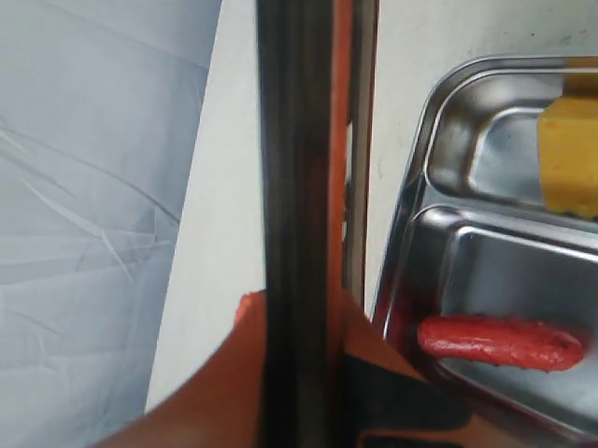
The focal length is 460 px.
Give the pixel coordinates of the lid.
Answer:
[294, 187]

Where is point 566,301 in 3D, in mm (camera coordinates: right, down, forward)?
(159, 58, 275)

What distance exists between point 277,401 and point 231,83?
0.50 meters

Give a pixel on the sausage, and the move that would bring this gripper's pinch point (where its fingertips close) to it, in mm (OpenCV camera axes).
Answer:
(500,342), offset (118, 50, 153)

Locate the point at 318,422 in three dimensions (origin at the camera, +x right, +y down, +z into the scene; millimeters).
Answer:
(3, 36, 76)

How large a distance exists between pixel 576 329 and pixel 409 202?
0.390 feet

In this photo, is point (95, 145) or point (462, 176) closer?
point (462, 176)

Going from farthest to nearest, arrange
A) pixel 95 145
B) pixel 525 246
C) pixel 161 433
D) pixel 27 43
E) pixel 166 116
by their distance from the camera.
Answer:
pixel 166 116
pixel 95 145
pixel 27 43
pixel 525 246
pixel 161 433

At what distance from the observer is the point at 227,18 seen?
1.839 feet

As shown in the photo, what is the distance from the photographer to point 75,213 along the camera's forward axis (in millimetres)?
519

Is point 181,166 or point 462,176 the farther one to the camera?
point 181,166

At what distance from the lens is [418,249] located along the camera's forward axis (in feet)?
1.00

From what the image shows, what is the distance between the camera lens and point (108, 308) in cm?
56.8

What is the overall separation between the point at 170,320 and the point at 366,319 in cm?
50.5

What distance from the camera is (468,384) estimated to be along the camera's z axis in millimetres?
306

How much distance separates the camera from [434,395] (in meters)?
0.07

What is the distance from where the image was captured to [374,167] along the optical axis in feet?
1.25

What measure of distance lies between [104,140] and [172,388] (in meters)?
0.30

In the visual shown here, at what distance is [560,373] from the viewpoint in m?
0.27
